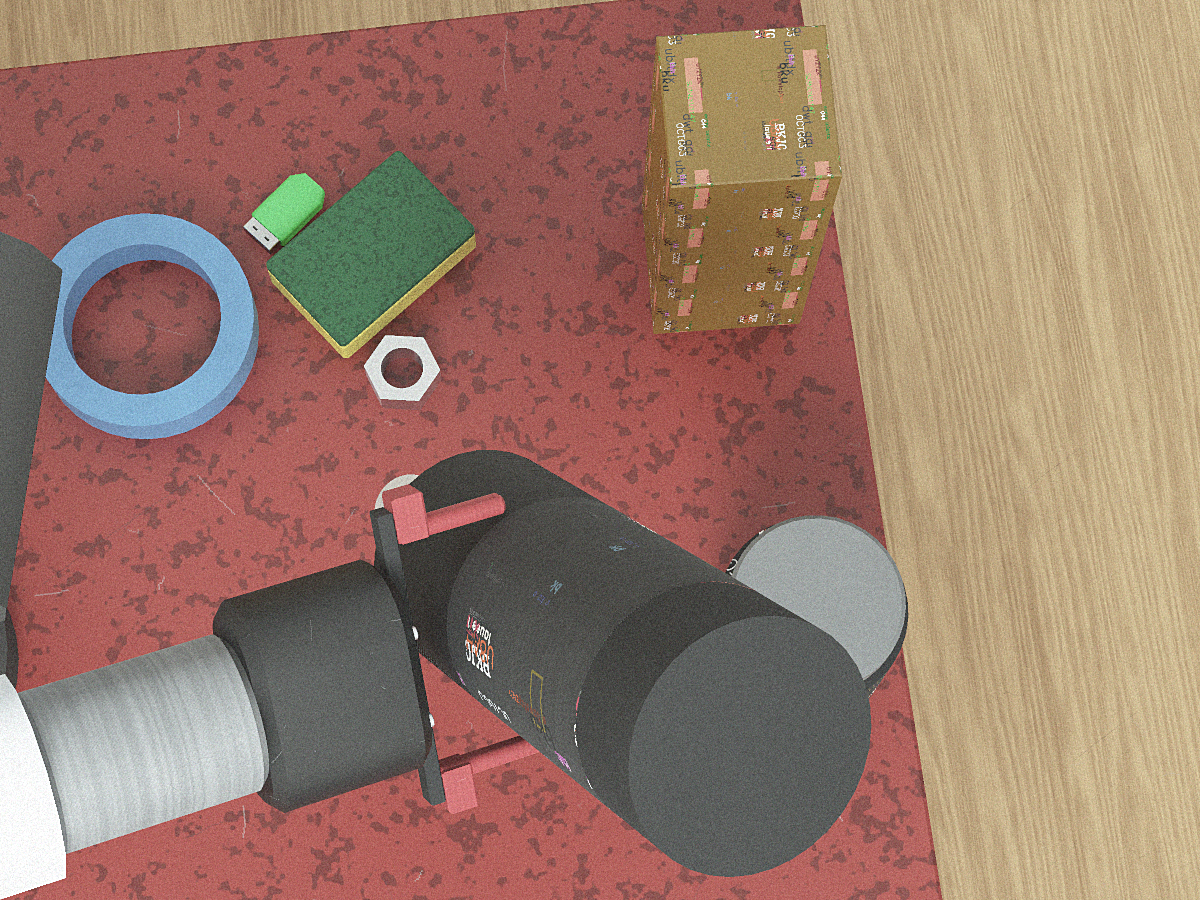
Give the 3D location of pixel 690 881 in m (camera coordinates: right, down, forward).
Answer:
(0.042, 0.201, 1.253)

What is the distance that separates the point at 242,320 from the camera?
1.294m

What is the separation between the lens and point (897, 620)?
1168 millimetres

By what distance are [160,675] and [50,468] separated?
0.397 m

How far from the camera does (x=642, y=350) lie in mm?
1318

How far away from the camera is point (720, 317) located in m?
1.302

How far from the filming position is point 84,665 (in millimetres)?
1275

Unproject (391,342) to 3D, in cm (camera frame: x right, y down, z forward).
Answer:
(-10.1, -5.2, 130.0)

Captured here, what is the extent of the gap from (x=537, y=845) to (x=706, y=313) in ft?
0.873

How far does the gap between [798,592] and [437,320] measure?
0.844 feet

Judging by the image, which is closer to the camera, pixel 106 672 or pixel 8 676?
pixel 106 672

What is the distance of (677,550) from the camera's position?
929 mm

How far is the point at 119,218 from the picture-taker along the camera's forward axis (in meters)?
1.306

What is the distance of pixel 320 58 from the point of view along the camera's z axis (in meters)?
1.355

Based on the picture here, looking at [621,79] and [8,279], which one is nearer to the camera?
[8,279]

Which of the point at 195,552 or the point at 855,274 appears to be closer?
the point at 195,552

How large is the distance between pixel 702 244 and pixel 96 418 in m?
0.308

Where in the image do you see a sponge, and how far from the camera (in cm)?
(372, 254), 130.1 cm
